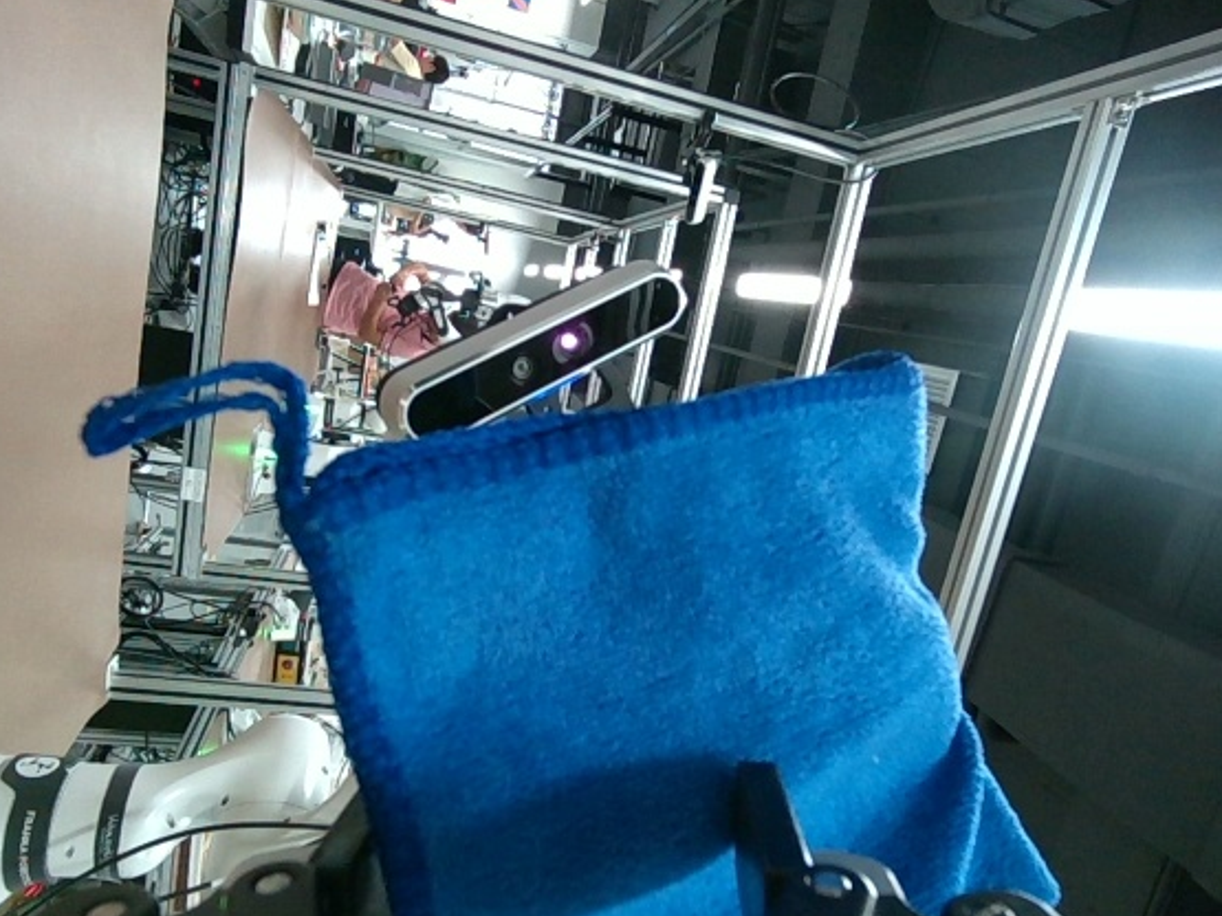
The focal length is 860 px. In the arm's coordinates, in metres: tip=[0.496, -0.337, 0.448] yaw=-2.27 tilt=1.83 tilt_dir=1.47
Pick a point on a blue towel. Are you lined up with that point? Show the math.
Blue towel: pixel (595, 611)
Going straight down, the gripper lands at: (576, 834)
Gap right in the picture ≈ 0.042 m
Gap up in the picture ≈ -0.030 m, after correcting for the viewing angle (in raw pixels, the point is above the landing spot)
Picture right, in the arm's axes = (cos(yaw), sin(yaw)) = (cos(-2.27), sin(-2.27)) = (-0.644, -0.765)
Picture up, in the arm's axes = (-sin(yaw), cos(yaw)) = (0.765, -0.644)
Move = gap right × picture right + gap up × picture up = 0.042 × (-0.644, -0.765) + (-0.030) × (0.765, -0.644) = (-0.050, -0.013) m
Target = tip + move = (0.496, -0.337) + (-0.050, -0.013) = (0.446, -0.350) m
Length of the move = √((-0.050)² + (-0.013)²) = 0.052 m
Lined up (within 0.02 m)? 0.052 ≥ 0.02, so no
